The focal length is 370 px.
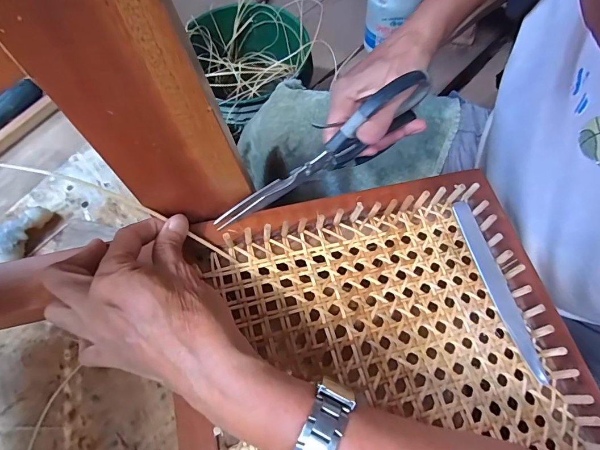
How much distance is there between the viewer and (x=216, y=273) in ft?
0.944

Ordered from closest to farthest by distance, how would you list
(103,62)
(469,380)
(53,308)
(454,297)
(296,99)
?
(103,62) < (53,308) < (469,380) < (454,297) < (296,99)

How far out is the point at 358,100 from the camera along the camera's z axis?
323mm

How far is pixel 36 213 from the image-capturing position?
381mm

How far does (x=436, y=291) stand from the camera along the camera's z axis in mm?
293

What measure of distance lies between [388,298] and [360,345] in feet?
0.143

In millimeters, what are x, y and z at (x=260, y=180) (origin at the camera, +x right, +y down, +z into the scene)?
(-52, -59, 486)

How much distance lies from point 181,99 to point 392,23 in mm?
1097

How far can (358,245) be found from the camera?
305 millimetres

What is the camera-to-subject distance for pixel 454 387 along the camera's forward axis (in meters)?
0.263

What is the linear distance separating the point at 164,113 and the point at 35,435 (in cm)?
30.0

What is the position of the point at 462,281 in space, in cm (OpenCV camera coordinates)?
(13.1, 4.6, 29.7)

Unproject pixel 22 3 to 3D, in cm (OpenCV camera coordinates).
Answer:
(-9.9, -8.0, 13.2)

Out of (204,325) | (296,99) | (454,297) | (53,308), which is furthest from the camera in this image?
(296,99)

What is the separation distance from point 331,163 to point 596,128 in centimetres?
18.5

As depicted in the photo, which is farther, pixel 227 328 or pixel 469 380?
pixel 469 380

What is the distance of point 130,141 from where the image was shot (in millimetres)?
208

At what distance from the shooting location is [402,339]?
0.905 ft

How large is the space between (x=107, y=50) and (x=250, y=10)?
0.814 metres

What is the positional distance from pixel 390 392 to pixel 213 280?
0.502 feet

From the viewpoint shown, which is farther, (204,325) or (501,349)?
(501,349)

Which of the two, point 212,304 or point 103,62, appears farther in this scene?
point 212,304

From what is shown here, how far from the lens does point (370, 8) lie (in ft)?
3.583
